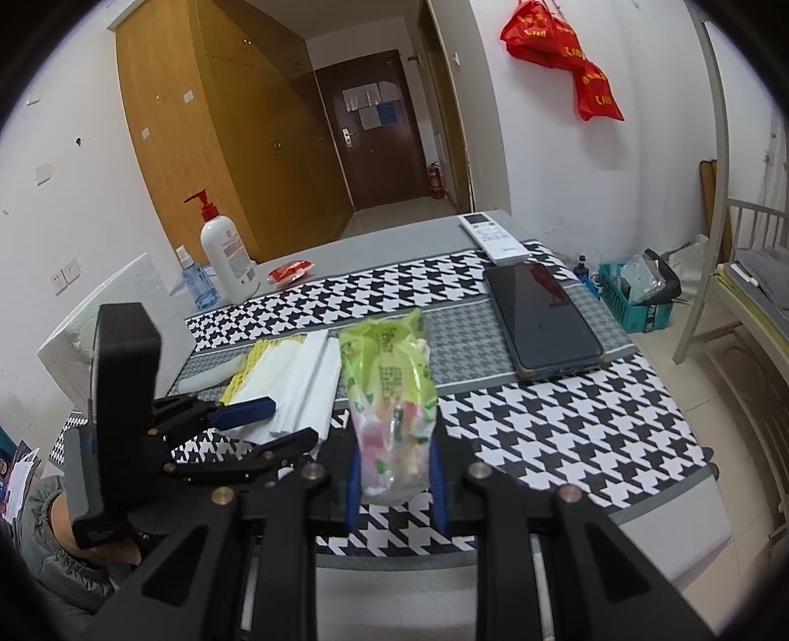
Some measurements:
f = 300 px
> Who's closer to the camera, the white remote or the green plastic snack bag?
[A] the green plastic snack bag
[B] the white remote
[A] the green plastic snack bag
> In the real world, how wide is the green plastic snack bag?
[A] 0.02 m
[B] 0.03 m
[B] 0.03 m
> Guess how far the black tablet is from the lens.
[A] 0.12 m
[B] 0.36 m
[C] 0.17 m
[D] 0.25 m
[D] 0.25 m
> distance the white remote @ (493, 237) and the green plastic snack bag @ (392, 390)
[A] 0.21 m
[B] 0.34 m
[B] 0.34 m
